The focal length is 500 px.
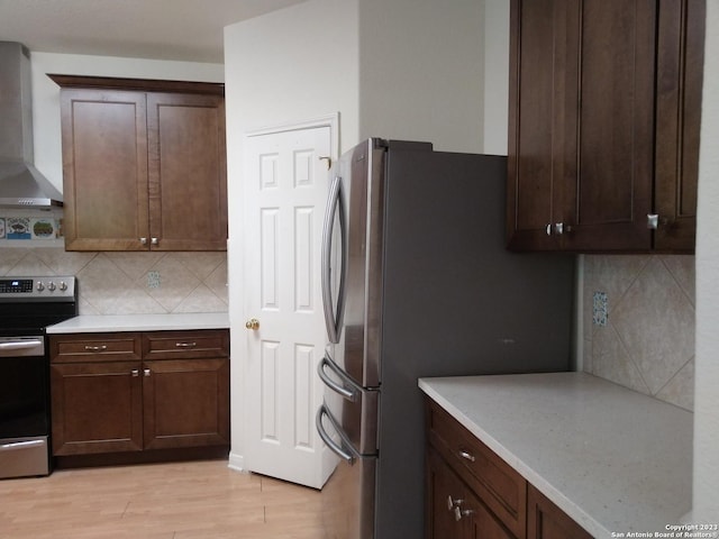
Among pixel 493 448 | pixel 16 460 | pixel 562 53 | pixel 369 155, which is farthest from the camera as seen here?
pixel 16 460

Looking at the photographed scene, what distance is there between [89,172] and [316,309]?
5.76 feet

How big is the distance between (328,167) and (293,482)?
178 cm

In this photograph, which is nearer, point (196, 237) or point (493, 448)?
point (493, 448)

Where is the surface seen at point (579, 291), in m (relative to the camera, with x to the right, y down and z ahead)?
(0.80, 0.08, 1.82)

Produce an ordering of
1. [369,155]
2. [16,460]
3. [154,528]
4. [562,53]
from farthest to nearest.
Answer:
[16,460] > [154,528] > [369,155] > [562,53]

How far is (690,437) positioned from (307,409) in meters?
1.99

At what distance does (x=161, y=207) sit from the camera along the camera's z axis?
3.25 metres

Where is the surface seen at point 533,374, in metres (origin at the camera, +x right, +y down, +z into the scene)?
(0.62, 0.37, 1.79)

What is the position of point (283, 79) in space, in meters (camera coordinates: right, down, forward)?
(-0.42, -1.06, 2.80)

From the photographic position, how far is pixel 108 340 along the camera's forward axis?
9.95ft

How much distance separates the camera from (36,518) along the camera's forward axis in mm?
2492

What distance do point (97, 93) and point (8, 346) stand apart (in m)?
1.62

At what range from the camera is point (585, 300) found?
179 cm

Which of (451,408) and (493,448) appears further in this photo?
(451,408)

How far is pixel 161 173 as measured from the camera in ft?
10.6

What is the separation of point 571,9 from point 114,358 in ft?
9.63

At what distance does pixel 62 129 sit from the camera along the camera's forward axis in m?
3.14

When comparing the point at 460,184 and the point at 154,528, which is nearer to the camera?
the point at 460,184

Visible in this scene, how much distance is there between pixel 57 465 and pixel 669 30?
3617 millimetres

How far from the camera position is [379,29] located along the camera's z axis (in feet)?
8.16

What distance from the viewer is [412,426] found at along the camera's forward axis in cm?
170

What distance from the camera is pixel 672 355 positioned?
55.0 inches
